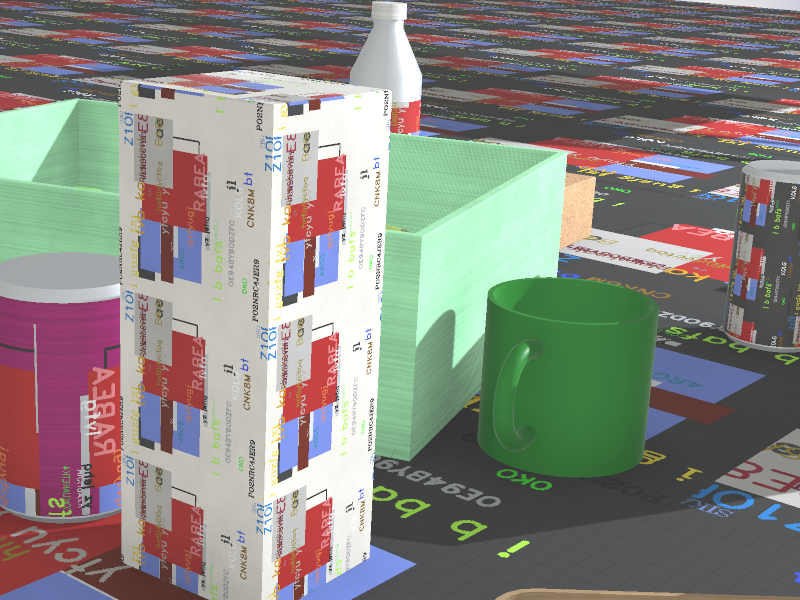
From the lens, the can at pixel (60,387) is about 58.7 cm away.
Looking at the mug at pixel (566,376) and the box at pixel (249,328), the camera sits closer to the box.
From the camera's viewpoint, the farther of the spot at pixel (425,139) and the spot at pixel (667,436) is the spot at pixel (425,139).
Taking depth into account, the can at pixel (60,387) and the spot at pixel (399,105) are 61.7 cm apart.
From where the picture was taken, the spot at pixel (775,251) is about 89.4 cm away.
